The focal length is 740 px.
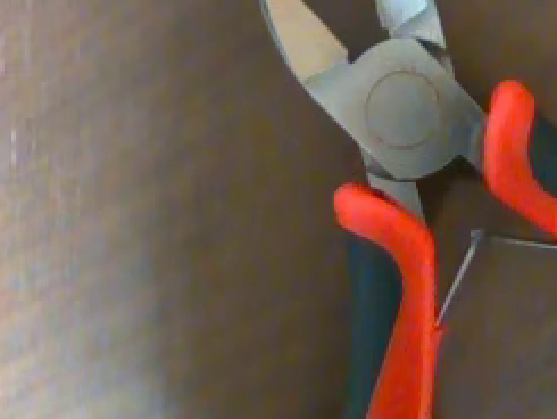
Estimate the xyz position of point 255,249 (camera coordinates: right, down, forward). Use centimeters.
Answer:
(-0.3, 0.5, 9.4)

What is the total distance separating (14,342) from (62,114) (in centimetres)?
3.1

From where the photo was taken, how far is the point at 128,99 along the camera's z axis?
0.315 feet

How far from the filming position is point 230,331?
3.76 inches

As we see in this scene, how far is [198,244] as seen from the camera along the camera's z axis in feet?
0.313

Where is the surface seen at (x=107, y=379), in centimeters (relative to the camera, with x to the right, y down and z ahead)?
(-2.2, 2.3, 10.0)

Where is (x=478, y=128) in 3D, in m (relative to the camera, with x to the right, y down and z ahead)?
(0.023, -0.009, 0.082)

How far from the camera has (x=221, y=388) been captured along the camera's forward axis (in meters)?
0.096

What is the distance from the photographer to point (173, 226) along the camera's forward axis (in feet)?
0.315

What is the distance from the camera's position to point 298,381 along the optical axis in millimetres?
94

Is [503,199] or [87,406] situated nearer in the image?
[503,199]

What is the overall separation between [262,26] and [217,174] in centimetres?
1.9

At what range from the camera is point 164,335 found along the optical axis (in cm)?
9.8

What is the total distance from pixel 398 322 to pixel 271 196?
22mm

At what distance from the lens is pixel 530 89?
85 mm

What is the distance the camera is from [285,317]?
0.094 m

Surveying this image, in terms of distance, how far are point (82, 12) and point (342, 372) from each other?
5.5 cm

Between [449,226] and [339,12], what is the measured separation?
0.093 feet
